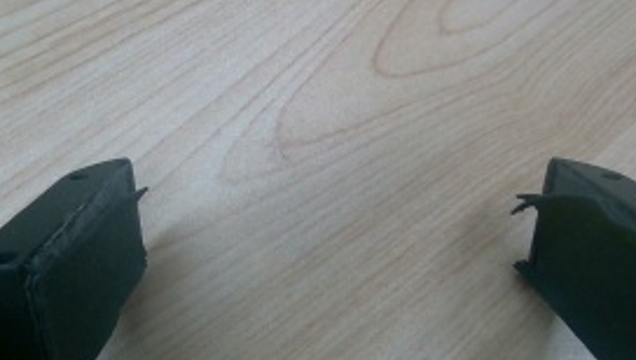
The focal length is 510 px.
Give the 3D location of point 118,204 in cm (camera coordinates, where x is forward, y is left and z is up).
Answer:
(7.9, 3.2, -0.4)

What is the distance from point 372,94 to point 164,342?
2.77 inches

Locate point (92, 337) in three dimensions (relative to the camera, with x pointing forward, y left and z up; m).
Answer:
(0.069, 0.032, -0.022)

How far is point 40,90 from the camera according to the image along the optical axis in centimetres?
11.7

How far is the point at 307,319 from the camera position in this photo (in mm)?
95

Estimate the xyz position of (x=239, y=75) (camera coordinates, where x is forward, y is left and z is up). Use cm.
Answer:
(12.0, 1.9, 2.4)

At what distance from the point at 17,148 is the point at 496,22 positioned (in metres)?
0.118

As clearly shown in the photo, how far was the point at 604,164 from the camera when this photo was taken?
113mm

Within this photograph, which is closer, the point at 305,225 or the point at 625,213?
the point at 625,213

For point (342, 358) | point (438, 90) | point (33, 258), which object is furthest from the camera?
point (438, 90)

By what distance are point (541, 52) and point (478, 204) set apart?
1.83 inches

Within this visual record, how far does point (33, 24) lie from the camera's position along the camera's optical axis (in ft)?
0.412

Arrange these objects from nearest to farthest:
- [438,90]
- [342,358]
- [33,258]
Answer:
1. [33,258]
2. [342,358]
3. [438,90]

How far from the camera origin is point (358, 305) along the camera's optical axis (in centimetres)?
9.7

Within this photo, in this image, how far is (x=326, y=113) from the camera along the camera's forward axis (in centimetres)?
11.6

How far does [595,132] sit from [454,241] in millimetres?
44

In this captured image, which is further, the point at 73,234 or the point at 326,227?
the point at 326,227

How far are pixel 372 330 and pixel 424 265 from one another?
0.055 feet

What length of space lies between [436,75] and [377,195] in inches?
1.39

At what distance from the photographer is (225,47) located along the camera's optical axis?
0.124m

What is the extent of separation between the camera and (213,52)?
123 millimetres

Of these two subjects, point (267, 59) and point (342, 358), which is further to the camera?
point (267, 59)

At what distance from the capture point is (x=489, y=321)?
9.6 centimetres
